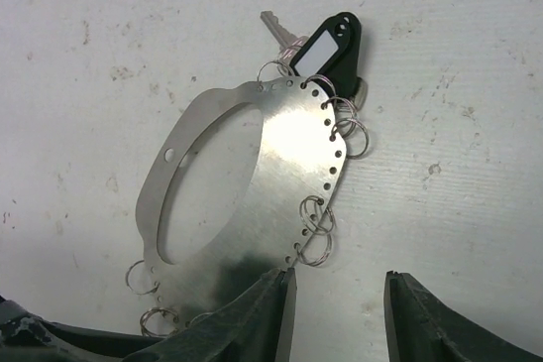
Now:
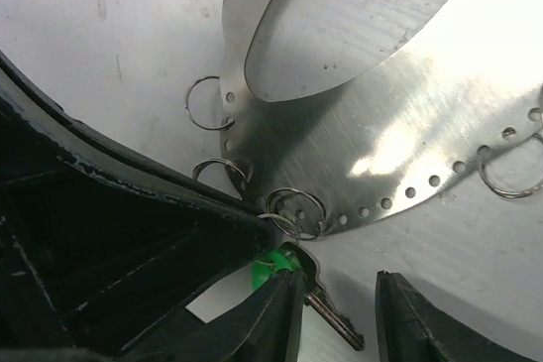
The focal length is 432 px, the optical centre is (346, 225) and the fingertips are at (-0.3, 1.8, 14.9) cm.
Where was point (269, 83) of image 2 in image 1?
[174, 253]
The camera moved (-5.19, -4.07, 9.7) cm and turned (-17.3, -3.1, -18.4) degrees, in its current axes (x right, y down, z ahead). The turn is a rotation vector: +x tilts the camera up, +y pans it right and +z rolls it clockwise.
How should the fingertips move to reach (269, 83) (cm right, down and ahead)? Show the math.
Match in image 1: (174, 253)
Lens distortion: small
Without the rotation = (174, 253) rotated by (17.3, 3.1, 18.4) degrees = (214, 69)
Disparity in x = 214 - 269 = -55 px
Pixels from centre = 214 - 346 = -132 px
Depth = (focal length * move right - pixels from centre * move ahead) / disparity = (432 * (-5.19) - (-132) * 9.7) / (-55) = (-2242.08 - (-1280.4)) / (-55) = -961.68 / (-55) = 17.5 cm
Right of the camera = (x - centre x) * depth / focal length = (269 - 346) * 17.5 / 432 = -3.1 cm
Down from the camera = (y - centre y) * depth / focal length = (83 - 225) * 17.5 / 432 = -5.8 cm
Offset = (right, down, depth) - fingertips = (-3.1, -5.8, 17.5) - (-0.3, 1.8, 14.9) = (-2.8, -7.6, 2.6) cm
Between the fingers? no
